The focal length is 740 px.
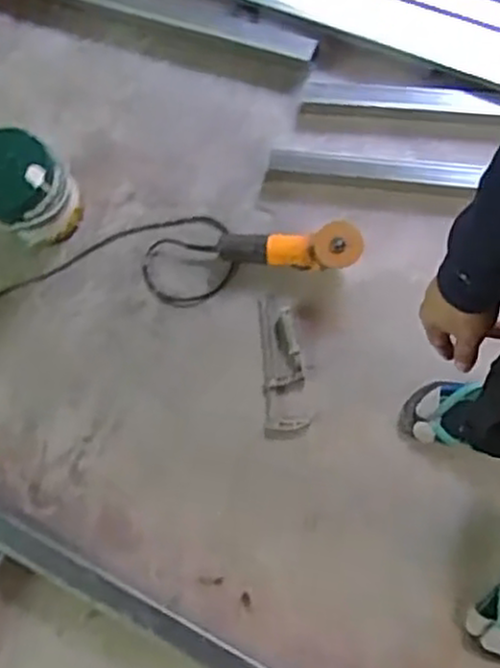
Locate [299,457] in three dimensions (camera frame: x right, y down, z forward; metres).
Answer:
(0.091, 0.214, 1.335)

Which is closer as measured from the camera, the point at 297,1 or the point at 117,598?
the point at 117,598

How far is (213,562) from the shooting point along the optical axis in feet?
4.316

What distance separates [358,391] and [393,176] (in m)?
0.409

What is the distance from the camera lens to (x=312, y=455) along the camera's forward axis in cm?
133.3

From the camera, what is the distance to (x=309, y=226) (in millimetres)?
1411

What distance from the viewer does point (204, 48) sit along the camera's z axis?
4.924ft

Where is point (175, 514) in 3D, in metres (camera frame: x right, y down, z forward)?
(-0.126, 0.306, 1.326)

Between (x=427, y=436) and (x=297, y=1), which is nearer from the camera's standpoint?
(x=427, y=436)

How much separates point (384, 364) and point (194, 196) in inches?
19.66

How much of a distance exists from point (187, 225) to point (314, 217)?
0.250 metres

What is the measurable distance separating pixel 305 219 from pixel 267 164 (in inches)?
5.30

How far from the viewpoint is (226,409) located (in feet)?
4.416

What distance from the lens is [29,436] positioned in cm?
139.1

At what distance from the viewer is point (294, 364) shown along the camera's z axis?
1353 mm

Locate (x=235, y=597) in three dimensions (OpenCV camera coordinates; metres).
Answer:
(-0.020, 0.437, 1.302)

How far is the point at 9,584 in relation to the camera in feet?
4.400

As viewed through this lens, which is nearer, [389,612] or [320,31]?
[389,612]

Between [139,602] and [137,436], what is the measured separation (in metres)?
0.265

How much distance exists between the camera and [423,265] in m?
1.379

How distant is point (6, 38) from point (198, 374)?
35.32 inches
